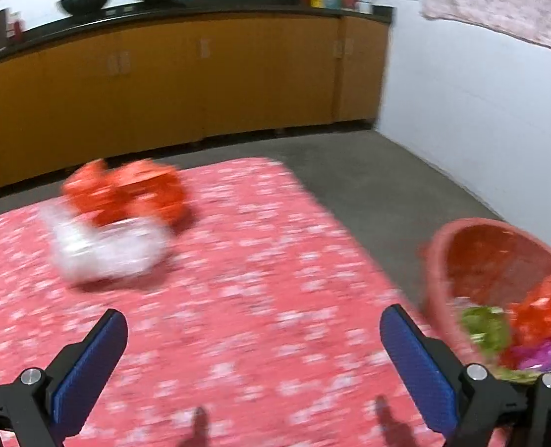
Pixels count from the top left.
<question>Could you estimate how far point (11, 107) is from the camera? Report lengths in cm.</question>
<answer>94.5 cm</answer>
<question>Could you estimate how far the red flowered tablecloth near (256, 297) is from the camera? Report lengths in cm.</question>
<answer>21.6 cm</answer>
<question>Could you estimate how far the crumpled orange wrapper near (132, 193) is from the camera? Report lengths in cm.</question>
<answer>24.7 cm</answer>
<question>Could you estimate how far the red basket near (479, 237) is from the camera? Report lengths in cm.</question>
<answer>32.5 cm</answer>
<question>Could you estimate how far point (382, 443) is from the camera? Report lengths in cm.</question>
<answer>13.2 cm</answer>
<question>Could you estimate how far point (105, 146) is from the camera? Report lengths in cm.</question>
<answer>129.2 cm</answer>
